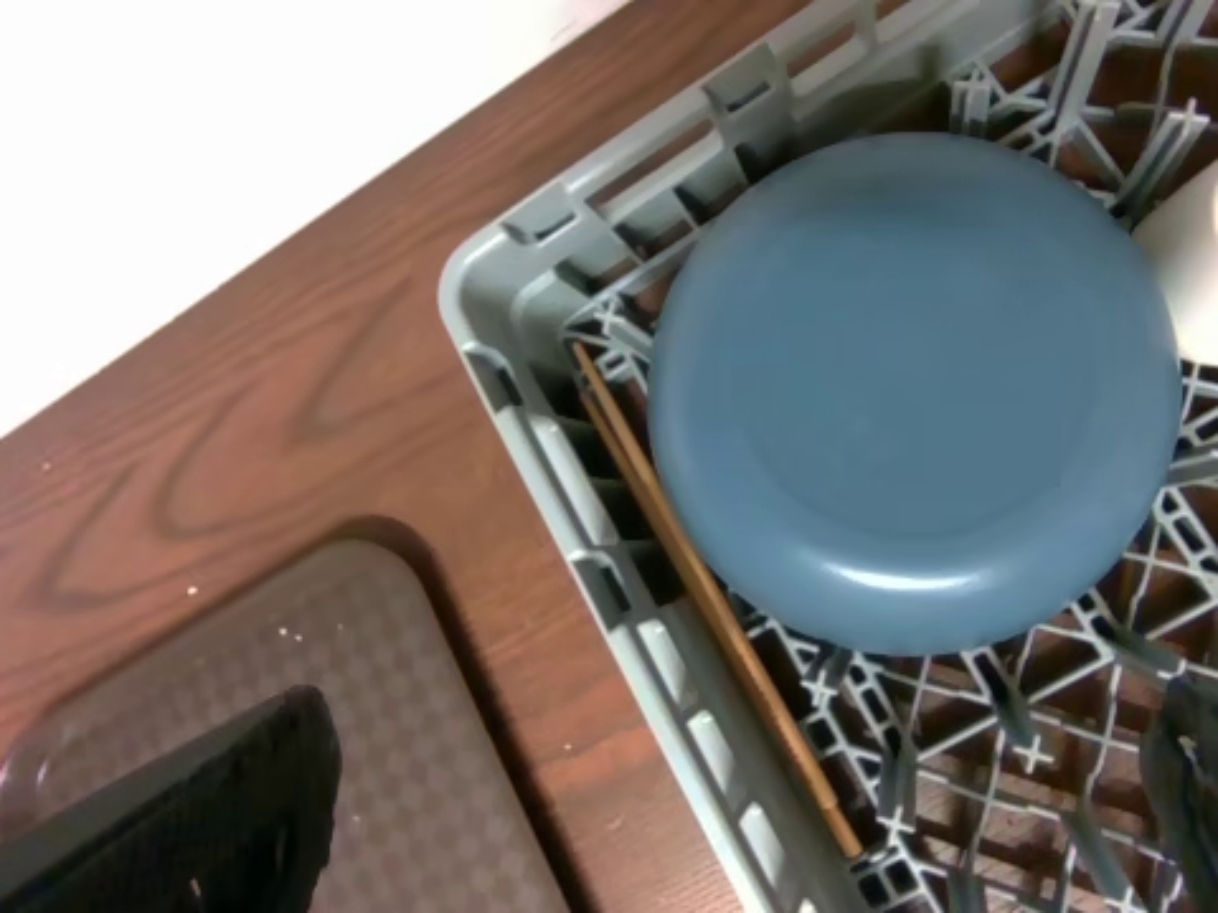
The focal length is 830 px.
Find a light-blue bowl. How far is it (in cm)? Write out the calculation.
Pixel: (919, 371)
Edges: (653, 394), (1178, 394)
Size in the image = 1178 - 653 = 525 px
True size ≈ 17.8 cm
Depth = focal length * true size / size in the image = 830 * 17.8 / 525 = 28.1 cm
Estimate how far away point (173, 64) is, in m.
0.344
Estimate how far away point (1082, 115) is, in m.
0.358
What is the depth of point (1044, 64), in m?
0.378
